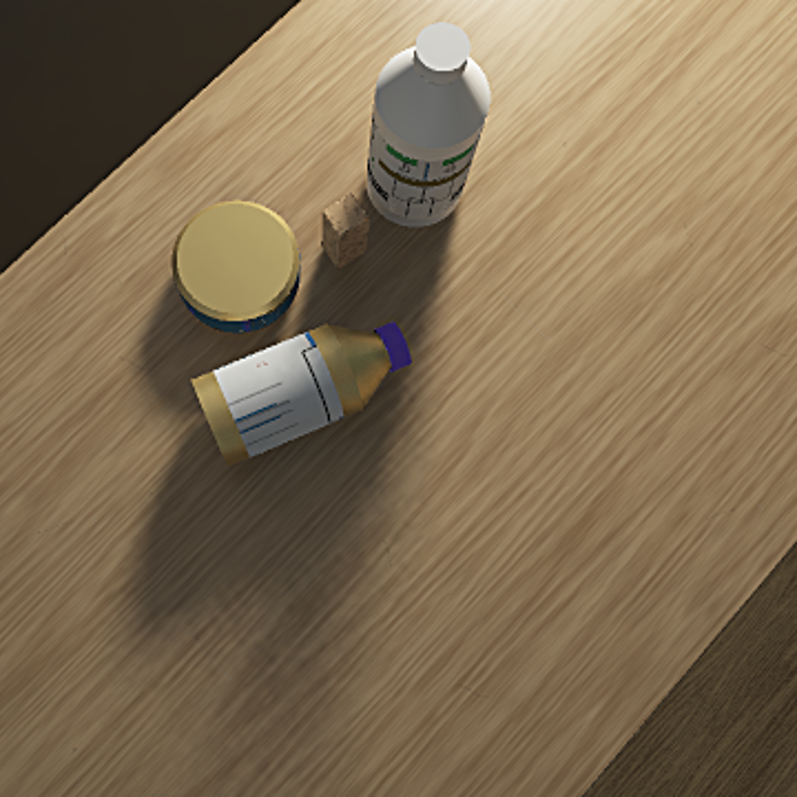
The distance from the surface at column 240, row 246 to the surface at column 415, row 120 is 15 centimetres.
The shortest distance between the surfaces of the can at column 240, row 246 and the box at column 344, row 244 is 2 centimetres.
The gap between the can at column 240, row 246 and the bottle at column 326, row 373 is 2 centimetres.
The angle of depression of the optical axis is 76°.
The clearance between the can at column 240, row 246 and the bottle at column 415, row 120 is 7 centimetres.
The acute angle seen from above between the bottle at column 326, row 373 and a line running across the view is 25°.
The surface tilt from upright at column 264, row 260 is 90°.
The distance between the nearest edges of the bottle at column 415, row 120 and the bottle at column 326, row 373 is 8 centimetres.
